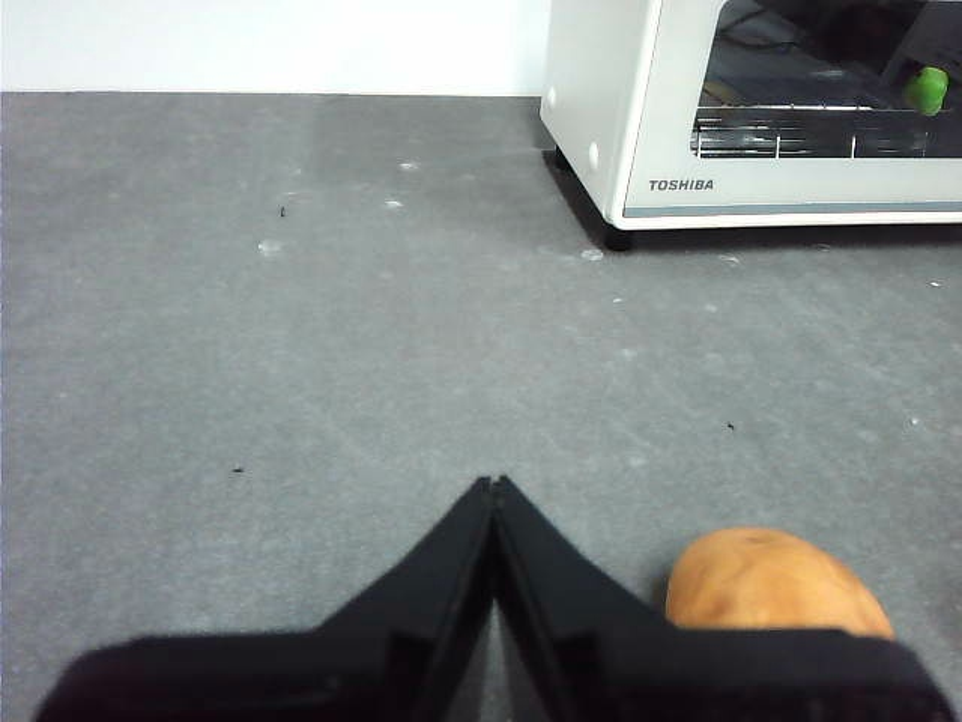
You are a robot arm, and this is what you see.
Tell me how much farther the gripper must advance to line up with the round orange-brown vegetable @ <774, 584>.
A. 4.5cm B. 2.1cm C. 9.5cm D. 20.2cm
A.
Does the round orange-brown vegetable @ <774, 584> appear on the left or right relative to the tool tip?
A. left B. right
B.
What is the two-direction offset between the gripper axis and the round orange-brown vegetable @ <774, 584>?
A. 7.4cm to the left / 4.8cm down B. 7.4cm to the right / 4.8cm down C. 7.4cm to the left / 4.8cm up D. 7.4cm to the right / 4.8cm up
B.
